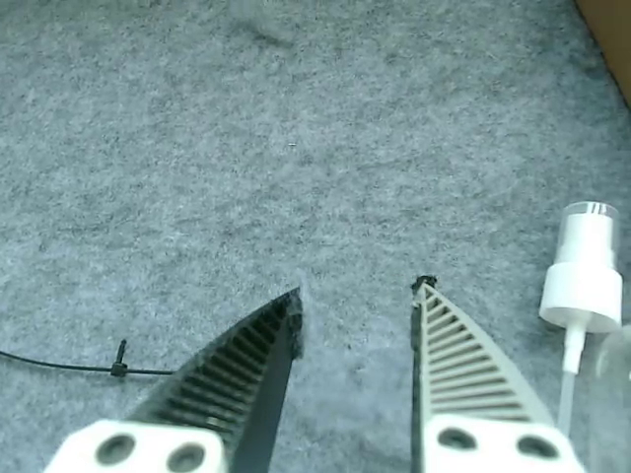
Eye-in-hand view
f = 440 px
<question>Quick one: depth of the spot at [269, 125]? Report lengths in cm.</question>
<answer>20.9 cm</answer>
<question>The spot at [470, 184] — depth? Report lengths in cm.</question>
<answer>18.1 cm</answer>
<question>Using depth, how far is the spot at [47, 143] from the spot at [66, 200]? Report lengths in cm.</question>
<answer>3.8 cm</answer>
